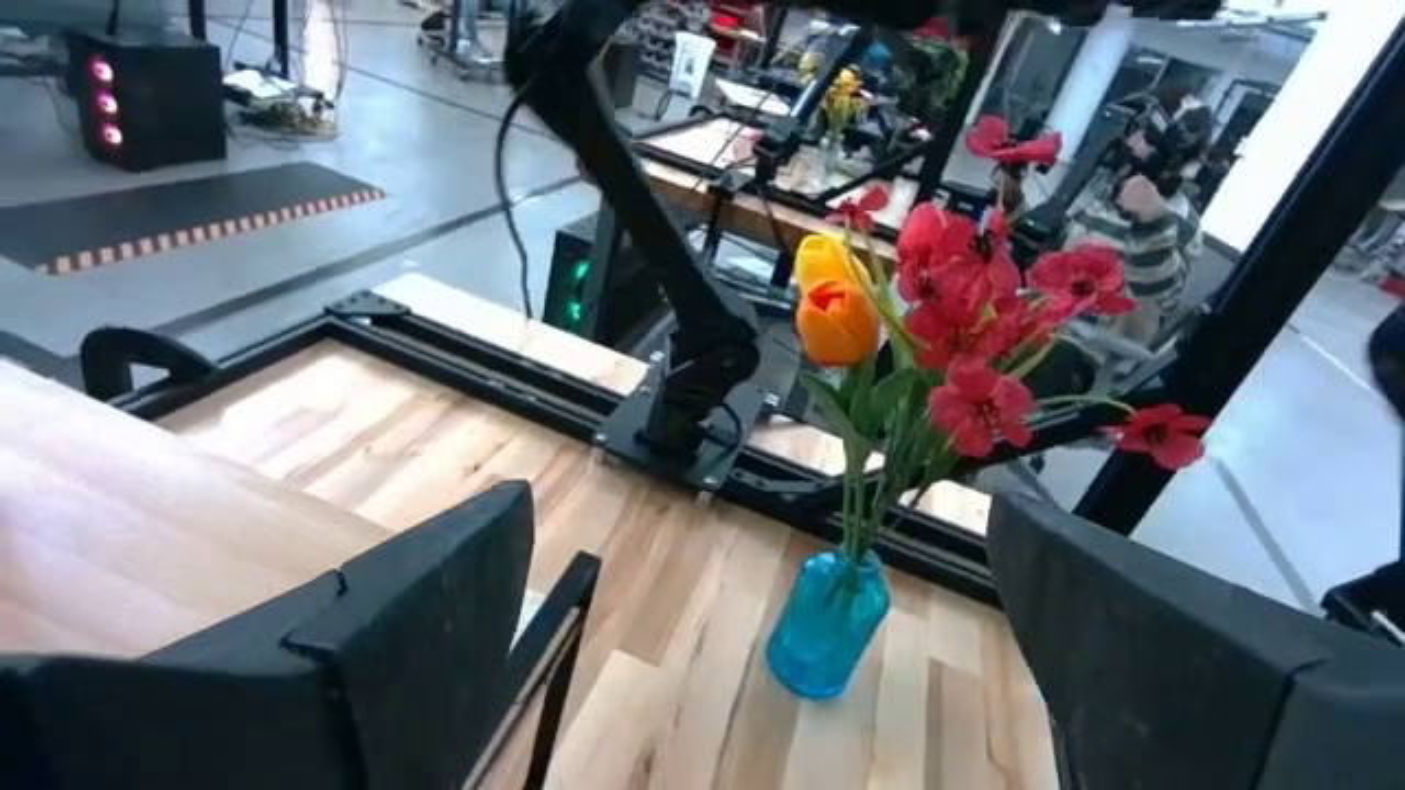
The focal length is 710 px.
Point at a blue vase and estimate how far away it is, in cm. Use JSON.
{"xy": [833, 626], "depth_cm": 46.8}
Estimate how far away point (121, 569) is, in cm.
27.0
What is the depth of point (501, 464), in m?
0.626
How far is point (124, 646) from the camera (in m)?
0.246
